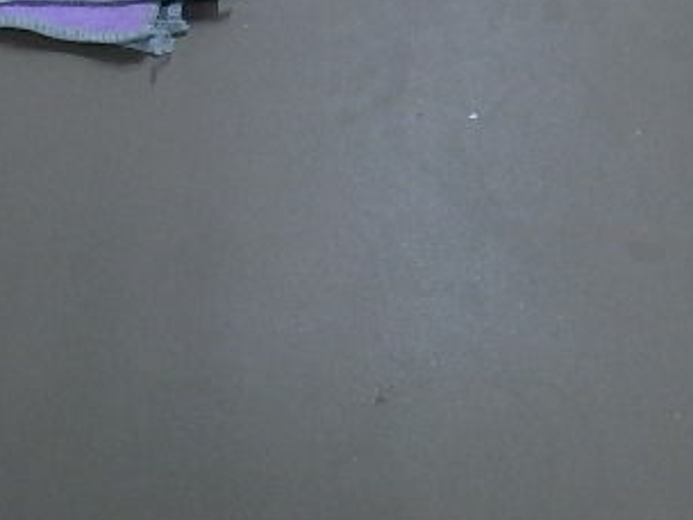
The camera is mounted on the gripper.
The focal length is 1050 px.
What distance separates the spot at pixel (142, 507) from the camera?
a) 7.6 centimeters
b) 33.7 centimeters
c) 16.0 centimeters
b) 33.7 centimeters
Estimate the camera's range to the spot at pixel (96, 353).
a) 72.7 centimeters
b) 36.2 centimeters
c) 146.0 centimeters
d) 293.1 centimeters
b) 36.2 centimeters
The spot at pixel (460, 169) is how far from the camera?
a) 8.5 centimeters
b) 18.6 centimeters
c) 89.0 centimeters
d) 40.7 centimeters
d) 40.7 centimeters
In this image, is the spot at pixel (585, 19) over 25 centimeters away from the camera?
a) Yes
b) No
a) Yes
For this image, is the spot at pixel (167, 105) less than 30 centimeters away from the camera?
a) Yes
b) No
b) No
